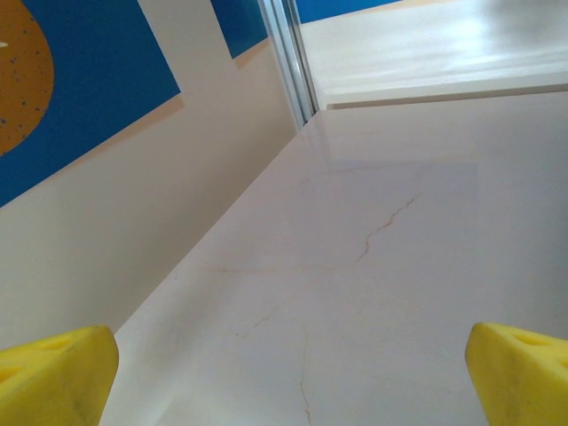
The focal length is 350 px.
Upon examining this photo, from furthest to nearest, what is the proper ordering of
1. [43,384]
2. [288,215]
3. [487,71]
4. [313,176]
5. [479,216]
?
[487,71] → [313,176] → [288,215] → [479,216] → [43,384]

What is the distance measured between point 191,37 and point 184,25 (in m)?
0.01

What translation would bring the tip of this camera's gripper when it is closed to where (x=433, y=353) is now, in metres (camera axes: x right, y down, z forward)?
(0.090, 0.052, 0.119)

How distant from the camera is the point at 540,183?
302 mm

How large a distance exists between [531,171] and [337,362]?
25.1 centimetres

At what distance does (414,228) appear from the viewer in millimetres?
305

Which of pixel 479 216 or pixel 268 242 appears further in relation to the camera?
pixel 268 242

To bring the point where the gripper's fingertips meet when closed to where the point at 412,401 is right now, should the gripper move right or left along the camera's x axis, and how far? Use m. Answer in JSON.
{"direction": "right", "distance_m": 0.071}

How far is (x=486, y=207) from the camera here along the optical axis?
0.30 meters

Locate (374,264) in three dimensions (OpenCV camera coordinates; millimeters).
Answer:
(74, 43, 285)

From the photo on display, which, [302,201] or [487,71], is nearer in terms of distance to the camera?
[302,201]

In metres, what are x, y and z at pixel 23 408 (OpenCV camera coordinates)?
(-0.048, 0.036, 0.064)

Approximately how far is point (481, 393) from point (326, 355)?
15.7 centimetres

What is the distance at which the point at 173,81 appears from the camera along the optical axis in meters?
0.40

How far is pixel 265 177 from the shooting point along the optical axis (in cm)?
46.1

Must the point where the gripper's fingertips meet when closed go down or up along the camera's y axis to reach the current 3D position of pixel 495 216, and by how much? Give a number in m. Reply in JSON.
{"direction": "up", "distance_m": 0.031}

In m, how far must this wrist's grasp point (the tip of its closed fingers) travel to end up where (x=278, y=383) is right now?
0.16

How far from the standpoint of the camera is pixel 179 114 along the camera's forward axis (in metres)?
0.41

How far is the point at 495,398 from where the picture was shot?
8.2 centimetres

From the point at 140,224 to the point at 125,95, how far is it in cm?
13.6

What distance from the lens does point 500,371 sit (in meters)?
0.08

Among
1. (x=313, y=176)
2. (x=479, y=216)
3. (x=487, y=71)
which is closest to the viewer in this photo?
(x=479, y=216)

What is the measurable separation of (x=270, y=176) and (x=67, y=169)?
0.23 meters

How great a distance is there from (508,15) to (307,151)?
11.58 inches

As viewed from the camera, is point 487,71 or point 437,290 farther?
point 487,71

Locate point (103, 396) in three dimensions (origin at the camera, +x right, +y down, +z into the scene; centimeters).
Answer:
(-4.7, 4.7, 8.9)

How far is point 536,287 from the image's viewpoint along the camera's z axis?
227 millimetres
